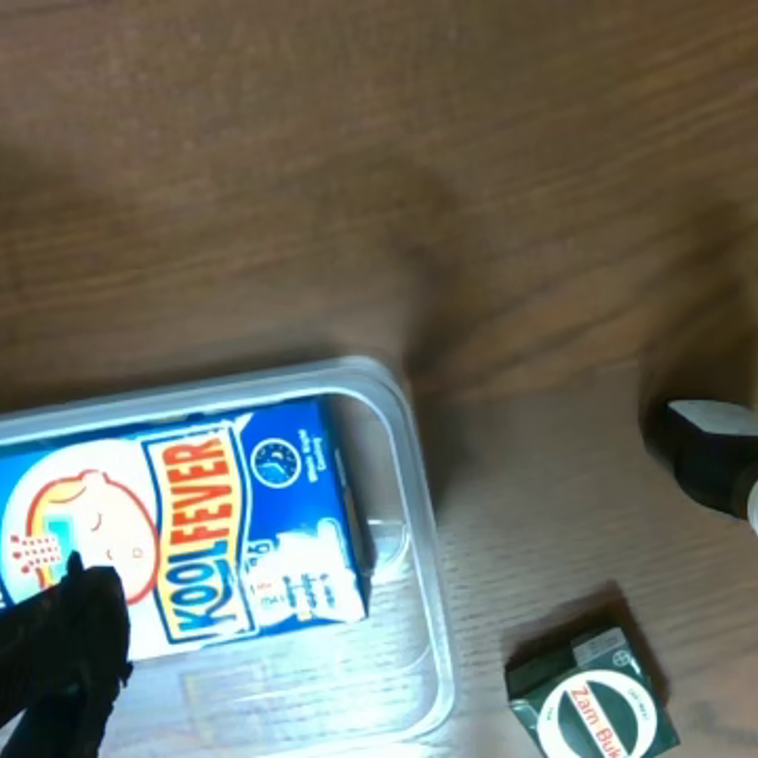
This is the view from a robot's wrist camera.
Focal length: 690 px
Prompt: Which way and how far, horizontally and vertically, to line the fingers up with the container at [340, 687]?
Response: Left by 6.4 cm; down by 21.8 cm.

Prompt: remaining TCP advance to the container at [340, 687]?
Response: About 17.8 cm.

Prompt: So is the blue carton at [196, 502] left of the fingers, or right of them?
Response: Left.

Prompt: Project the fingertip-to-blue carton at [196, 502] vector onto the approach axis: how long is it?
Response: About 17.2 cm.

